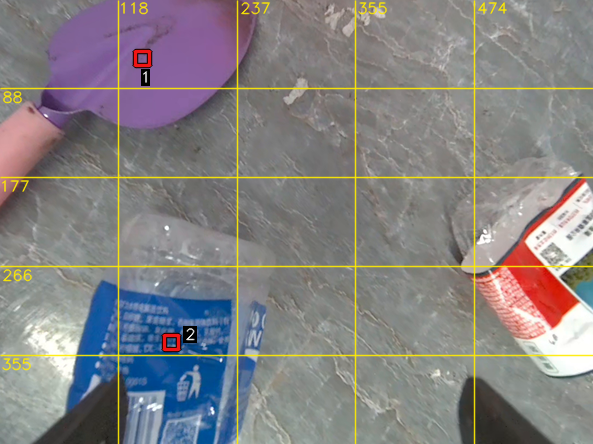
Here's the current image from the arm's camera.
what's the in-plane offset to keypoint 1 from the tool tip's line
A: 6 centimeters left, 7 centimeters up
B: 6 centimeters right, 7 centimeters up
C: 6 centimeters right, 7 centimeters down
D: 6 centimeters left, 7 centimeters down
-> A
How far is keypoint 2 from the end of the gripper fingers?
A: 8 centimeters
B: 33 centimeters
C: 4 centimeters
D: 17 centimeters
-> C
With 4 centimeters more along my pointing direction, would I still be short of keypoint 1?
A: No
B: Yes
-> B
